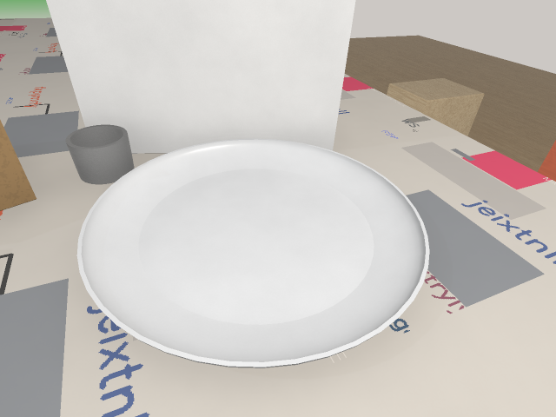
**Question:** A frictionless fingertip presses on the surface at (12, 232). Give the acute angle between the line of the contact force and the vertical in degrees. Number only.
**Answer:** 0

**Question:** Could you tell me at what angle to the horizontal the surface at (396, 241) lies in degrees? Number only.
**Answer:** 20

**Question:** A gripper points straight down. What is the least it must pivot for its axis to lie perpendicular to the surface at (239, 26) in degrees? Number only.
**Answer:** 90

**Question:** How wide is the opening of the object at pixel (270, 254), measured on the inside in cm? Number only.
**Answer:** 23

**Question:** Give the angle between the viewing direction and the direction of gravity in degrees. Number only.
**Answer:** 53

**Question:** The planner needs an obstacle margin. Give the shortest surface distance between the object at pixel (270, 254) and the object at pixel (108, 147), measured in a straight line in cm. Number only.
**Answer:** 2

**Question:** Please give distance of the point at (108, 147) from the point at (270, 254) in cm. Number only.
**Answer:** 16

